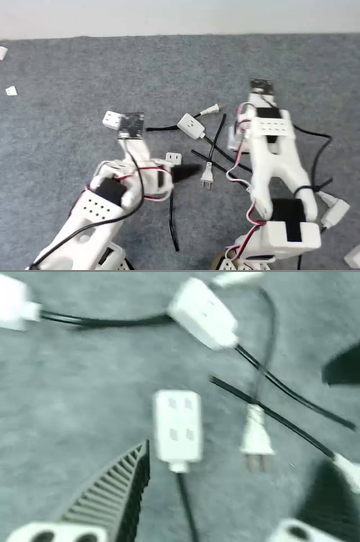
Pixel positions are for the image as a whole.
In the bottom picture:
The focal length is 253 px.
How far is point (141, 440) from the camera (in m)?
0.191
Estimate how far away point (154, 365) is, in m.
0.206
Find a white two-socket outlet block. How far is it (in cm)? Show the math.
Location: (177, 424)
Edges: (176, 389), (179, 473)
Size in the image = √((179 - 176)² + (473 - 389)²) = 84 px
Physical size ≈ 6.0 cm
Depth = focal length · physical size / size in the image = 253 · 6.0 / 84 = 18.1 cm
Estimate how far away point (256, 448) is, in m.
0.211
